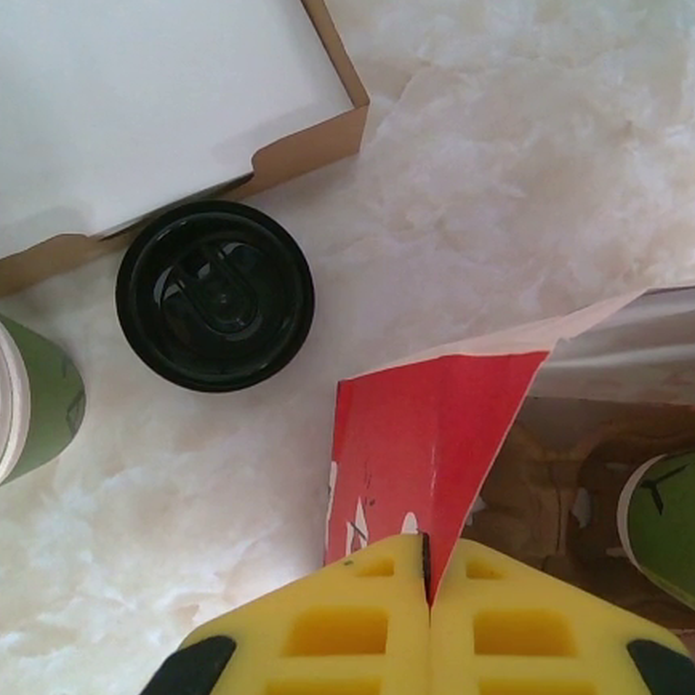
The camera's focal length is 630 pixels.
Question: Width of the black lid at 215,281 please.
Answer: My estimate is 9.0cm.

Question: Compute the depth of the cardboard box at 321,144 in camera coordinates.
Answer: Its depth is about 31.5cm.

